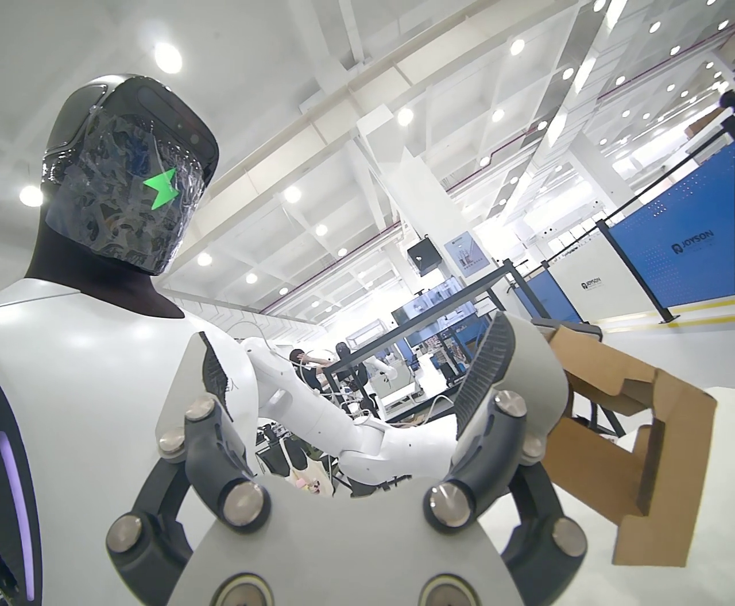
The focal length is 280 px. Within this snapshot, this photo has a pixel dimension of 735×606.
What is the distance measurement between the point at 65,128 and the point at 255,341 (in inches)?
14.53

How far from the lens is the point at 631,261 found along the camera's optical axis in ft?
7.304

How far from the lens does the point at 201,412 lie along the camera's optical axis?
78 mm

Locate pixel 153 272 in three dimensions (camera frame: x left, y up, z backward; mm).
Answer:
(253, 39, -343)

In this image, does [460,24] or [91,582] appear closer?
[91,582]

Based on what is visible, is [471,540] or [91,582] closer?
[471,540]

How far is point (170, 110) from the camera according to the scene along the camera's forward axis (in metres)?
0.313

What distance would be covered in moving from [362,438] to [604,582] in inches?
14.68

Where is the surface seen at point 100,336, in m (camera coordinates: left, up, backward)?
(0.215, -0.027, -0.229)

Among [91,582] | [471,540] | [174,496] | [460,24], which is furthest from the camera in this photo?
[460,24]

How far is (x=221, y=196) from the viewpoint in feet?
12.802

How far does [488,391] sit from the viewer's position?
0.272ft

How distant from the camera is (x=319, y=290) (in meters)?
6.506

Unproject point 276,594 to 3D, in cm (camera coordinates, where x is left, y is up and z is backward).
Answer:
(1.4, -5.1, -4.7)

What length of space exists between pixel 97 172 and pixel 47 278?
0.385 feet

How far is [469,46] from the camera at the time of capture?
10.613 ft

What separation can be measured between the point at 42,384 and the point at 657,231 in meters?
3.132

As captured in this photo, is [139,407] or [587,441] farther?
[139,407]

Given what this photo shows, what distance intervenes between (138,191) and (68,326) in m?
0.161

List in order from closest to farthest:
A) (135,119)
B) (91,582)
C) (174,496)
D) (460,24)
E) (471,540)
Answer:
(471,540), (174,496), (91,582), (135,119), (460,24)

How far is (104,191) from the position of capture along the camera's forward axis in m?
0.280

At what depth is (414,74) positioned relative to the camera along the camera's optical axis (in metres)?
3.394

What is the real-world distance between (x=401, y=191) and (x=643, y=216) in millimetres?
2682
